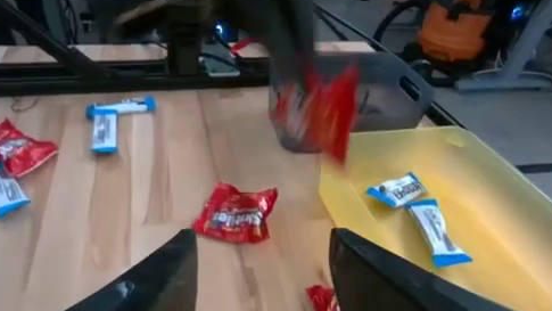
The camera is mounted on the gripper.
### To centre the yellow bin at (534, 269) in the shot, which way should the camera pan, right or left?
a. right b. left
a

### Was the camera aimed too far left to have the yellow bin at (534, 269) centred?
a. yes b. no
a

